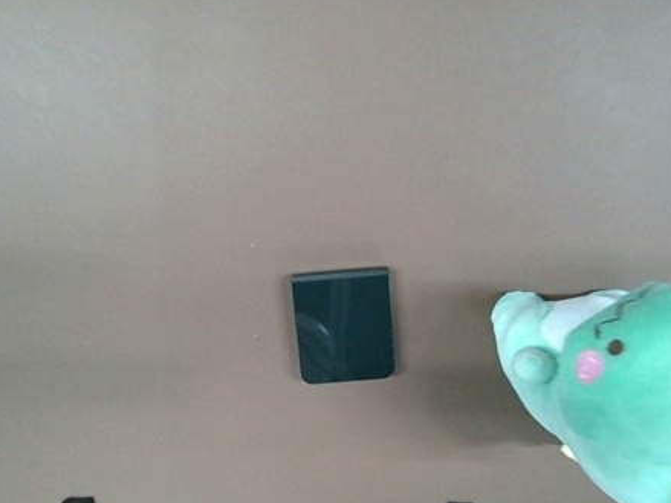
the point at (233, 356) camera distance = 45 cm
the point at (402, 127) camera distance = 43 cm
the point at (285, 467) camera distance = 47 cm
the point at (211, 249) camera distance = 44 cm
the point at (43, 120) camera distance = 42 cm
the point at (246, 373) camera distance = 46 cm
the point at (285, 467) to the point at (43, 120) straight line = 32 cm
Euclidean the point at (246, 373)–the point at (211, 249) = 10 cm
